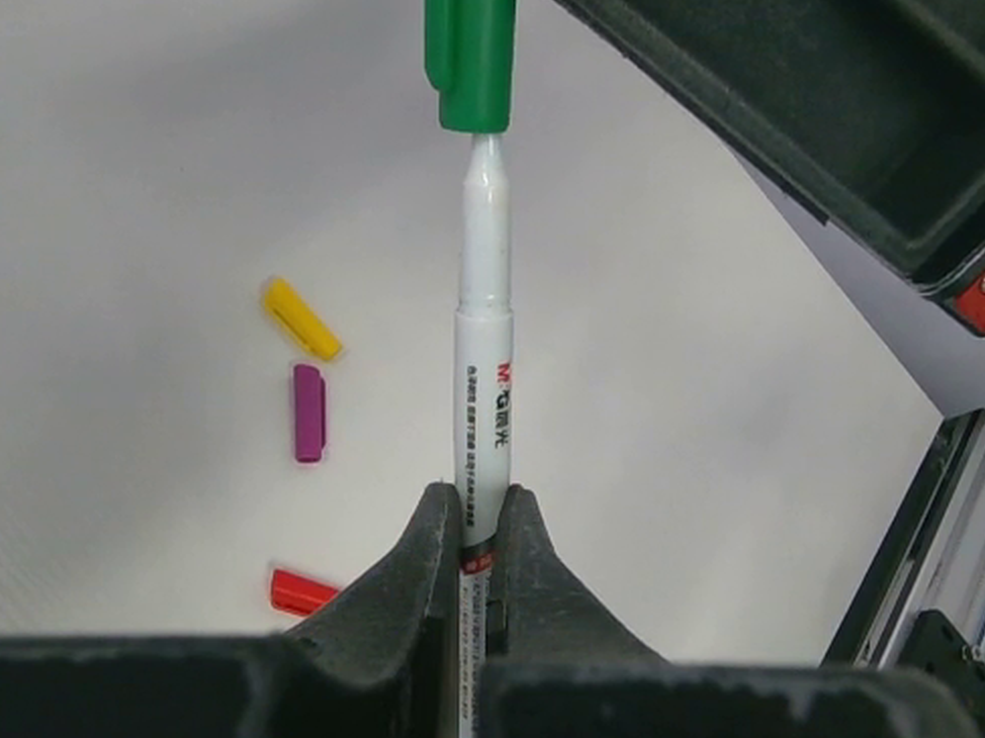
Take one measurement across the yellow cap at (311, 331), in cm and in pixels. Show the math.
Physical size ≈ 4.3 cm
Edges: (267, 287), (337, 357)
Size in the image = √((337 - 267)² + (357 - 287)²) = 99 px
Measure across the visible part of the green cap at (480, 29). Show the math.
Physical size ≈ 1.3 cm
Edges: (425, 29), (514, 29)
Size in the image = 514 - 425 = 89 px
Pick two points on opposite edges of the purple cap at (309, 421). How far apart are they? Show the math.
Physical size ≈ 4.3 cm
Edges: (309, 364), (309, 464)
Size in the image = 464 - 364 = 100 px
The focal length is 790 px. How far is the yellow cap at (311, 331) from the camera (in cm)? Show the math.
Distance = focal length · physical size / size in the image = 790 · 4.3 / 99 = 34.3 cm
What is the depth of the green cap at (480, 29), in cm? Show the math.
Distance = focal length · physical size / size in the image = 790 · 1.3 / 89 = 11.5 cm
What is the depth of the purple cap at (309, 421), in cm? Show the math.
Distance = focal length · physical size / size in the image = 790 · 4.3 / 100 = 34.0 cm
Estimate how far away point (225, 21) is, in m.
0.388
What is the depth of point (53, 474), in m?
0.288
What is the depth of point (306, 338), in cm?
34.9
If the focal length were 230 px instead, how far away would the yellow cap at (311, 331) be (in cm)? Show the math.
Distance = focal length · physical size / size in the image = 230 · 4.3 / 99 = 10.0 cm
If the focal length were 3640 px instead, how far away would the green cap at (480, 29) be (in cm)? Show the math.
Distance = focal length · physical size / size in the image = 3640 · 1.3 / 89 = 53.2 cm
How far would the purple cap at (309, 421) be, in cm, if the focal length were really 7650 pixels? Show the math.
Distance = focal length · physical size / size in the image = 7650 · 4.3 / 100 = 328.9 cm
